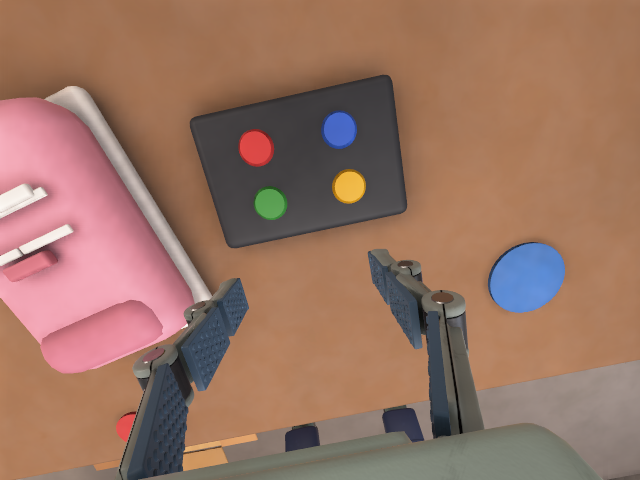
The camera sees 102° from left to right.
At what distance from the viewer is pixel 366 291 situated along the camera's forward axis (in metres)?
0.349

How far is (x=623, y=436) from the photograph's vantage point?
1.504m

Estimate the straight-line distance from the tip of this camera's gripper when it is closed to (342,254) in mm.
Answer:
172

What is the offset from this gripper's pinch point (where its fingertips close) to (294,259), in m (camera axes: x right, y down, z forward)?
(-0.024, -0.007, 0.167)

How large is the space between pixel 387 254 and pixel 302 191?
152mm

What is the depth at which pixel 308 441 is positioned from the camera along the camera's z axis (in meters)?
0.637

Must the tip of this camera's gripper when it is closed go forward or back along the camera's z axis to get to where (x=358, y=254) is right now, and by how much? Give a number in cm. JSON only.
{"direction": "forward", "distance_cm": 16.8}

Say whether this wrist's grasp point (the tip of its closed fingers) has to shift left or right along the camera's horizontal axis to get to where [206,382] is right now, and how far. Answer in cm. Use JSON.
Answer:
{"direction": "left", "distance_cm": 4.3}

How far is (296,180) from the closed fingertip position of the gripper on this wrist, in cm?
15.5

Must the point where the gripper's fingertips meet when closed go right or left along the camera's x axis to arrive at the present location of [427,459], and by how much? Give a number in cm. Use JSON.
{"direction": "right", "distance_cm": 2.4}

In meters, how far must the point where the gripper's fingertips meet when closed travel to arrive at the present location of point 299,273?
0.174

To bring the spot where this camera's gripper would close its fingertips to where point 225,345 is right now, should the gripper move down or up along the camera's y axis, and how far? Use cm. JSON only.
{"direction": "down", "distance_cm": 2.5}

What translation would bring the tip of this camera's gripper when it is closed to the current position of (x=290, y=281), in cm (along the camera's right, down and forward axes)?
(-3.0, 2.2, 17.5)

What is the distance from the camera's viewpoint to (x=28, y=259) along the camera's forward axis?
22.9 centimetres

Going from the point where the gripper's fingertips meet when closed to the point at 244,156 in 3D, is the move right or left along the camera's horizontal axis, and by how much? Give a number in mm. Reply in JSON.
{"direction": "left", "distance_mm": 71}

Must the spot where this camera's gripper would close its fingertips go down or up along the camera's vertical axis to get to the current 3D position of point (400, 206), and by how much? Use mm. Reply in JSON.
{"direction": "up", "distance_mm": 71}

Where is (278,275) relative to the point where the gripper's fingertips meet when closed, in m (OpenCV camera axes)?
(-0.046, 0.014, 0.172)

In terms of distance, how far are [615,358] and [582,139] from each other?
335 mm

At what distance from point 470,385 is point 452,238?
0.294 meters

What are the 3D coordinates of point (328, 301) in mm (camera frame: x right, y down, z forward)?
(12, 83, 351)
